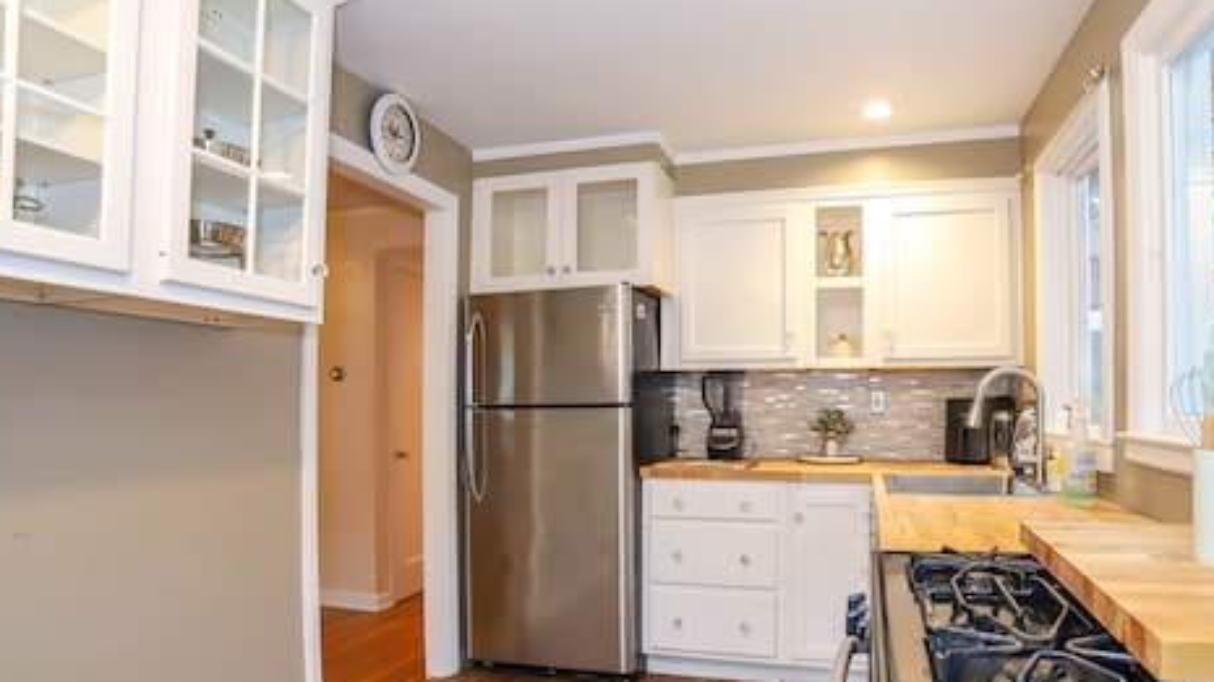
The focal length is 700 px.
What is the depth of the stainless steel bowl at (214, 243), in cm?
164.1
